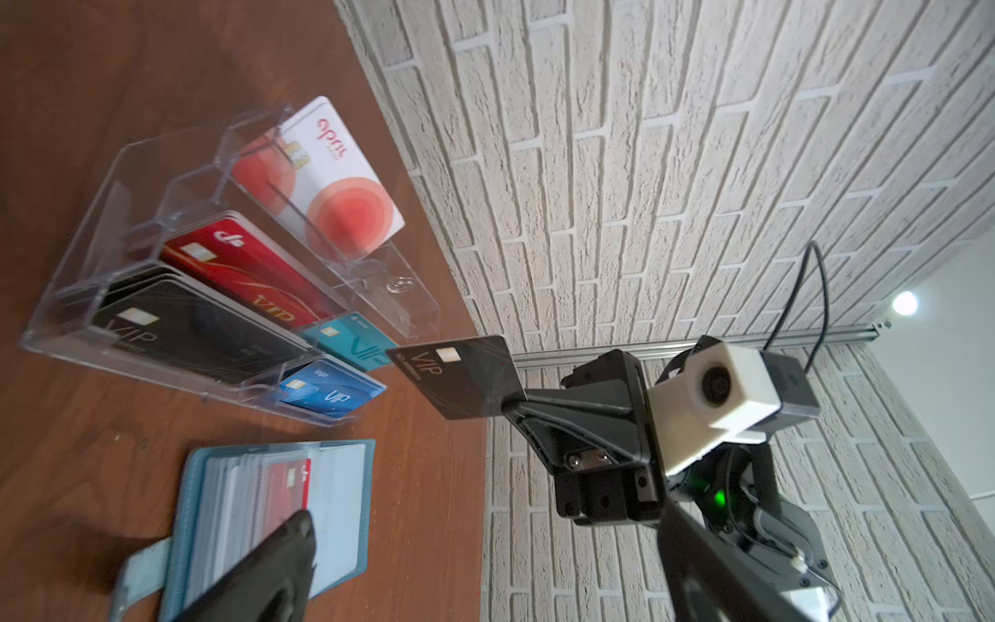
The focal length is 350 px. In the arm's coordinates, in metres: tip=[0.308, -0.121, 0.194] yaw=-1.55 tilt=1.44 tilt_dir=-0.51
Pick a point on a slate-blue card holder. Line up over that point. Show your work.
Slate-blue card holder: pixel (345, 485)
Going straight down, the gripper lands at: (5, 542)
Offset right in the picture ≈ 0.169 m
Offset up in the picture ≈ 0.043 m
Picture right, in the arm's axes = (cos(yaw), sin(yaw)) = (cos(-1.55), sin(-1.55)) = (0.021, -1.000)
Picture up, in the arm's axes = (-sin(yaw), cos(yaw)) = (1.000, 0.021)
Move = offset right · picture right + offset up · picture up = 0.169 · (0.021, -1.000) + 0.043 · (1.000, 0.021) = (0.047, -0.168) m
Goal = tip + move = (0.308, -0.121) + (0.047, -0.168) = (0.355, -0.289) m
Distance to move = √(0.047² + (-0.168)²) = 0.174 m
Already lined up (within 0.02 m)? 0.174 ≥ 0.02, so no
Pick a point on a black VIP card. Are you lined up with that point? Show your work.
Black VIP card: pixel (457, 377)
Going straight down, the gripper lands at: (5, 542)
Offset right in the picture ≈ 0.050 m
Offset up in the picture ≈ 0.066 m
Picture right, in the arm's axes = (cos(yaw), sin(yaw)) = (cos(-1.55), sin(-1.55)) = (0.021, -1.000)
Picture up, in the arm's axes = (-sin(yaw), cos(yaw)) = (1.000, 0.021)
Move = offset right · picture right + offset up · picture up = 0.050 · (0.021, -1.000) + 0.066 · (1.000, 0.021) = (0.067, -0.049) m
Goal = tip + move = (0.308, -0.121) + (0.067, -0.049) = (0.375, -0.170) m
Distance to move = √(0.067² + (-0.049)²) = 0.083 m
Lined up (within 0.02 m)? 0.083 ≥ 0.02, so no
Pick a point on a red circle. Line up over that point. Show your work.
Red circle: pixel (353, 217)
Going straight down, the gripper lands at: (5, 542)
Offset right in the picture ≈ 0.019 m
Offset up in the picture ≈ 0.159 m
Picture right, in the arm's axes = (cos(yaw), sin(yaw)) = (cos(-1.55), sin(-1.55)) = (0.021, -1.000)
Picture up, in the arm's axes = (-sin(yaw), cos(yaw)) = (1.000, 0.021)
Move = offset right · picture right + offset up · picture up = 0.019 · (0.021, -1.000) + 0.159 · (1.000, 0.021) = (0.159, -0.016) m
Goal = tip + move = (0.308, -0.121) + (0.159, -0.016) = (0.467, -0.137) m
Distance to move = √(0.159² + (-0.016)²) = 0.160 m
Already lined up (within 0.02 m)? 0.160 ≥ 0.02, so no
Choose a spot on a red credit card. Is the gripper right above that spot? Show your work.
Red credit card: pixel (285, 480)
Going straight down, the gripper lands at: (5, 542)
Offset right in the picture ≈ 0.102 m
Offset up in the picture ≈ 0.036 m
Picture right, in the arm's axes = (cos(yaw), sin(yaw)) = (cos(-1.55), sin(-1.55)) = (0.021, -1.000)
Picture up, in the arm's axes = (-sin(yaw), cos(yaw)) = (1.000, 0.021)
Move = offset right · picture right + offset up · picture up = 0.102 · (0.021, -1.000) + 0.036 · (1.000, 0.021) = (0.038, -0.101) m
Goal = tip + move = (0.308, -0.121) + (0.038, -0.101) = (0.346, -0.222) m
Distance to move = √(0.038² + (-0.101)²) = 0.108 m
Lined up (within 0.02 m)? 0.108 ≥ 0.02, so no
